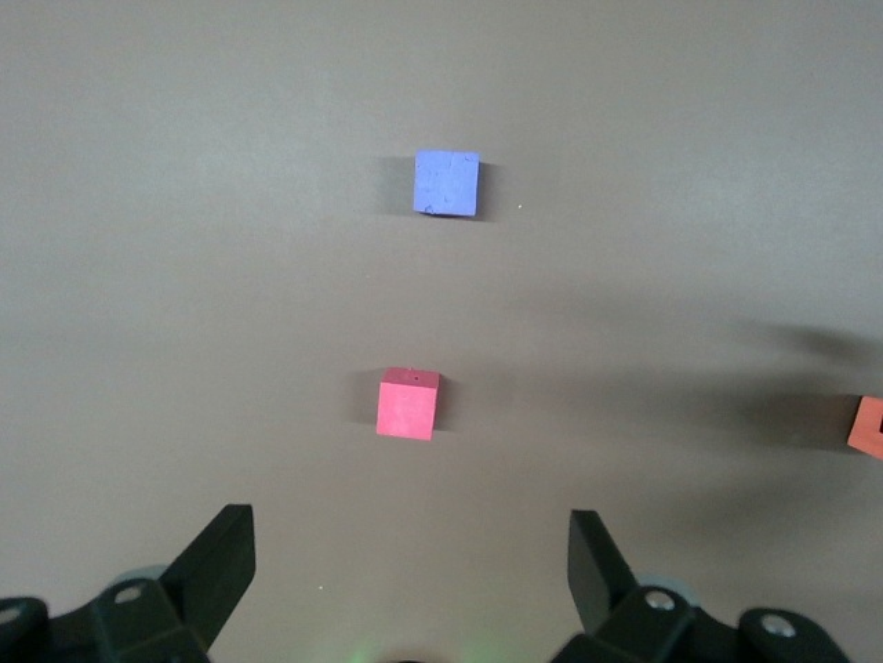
Question: how should the end effector move to reach the blue-purple cube at (447,183), relative to itself
Answer: The arm brings its fingertips to the blue-purple cube at (447,183) by translating the gripper 0.5 inches to the right, 7.1 inches up and 14.6 inches forward.

Question: What's the lateral misalignment of the red-pink cube at (409,404) relative to the jaws?
Answer: The side offset from the fingertips to the red-pink cube at (409,404) works out to 1.2 inches to the left.

Question: Can you tell how far the red-pink cube at (409,404) is from the camera?
Answer: The estimated depth of the red-pink cube at (409,404) from the camera is 22.4 inches.

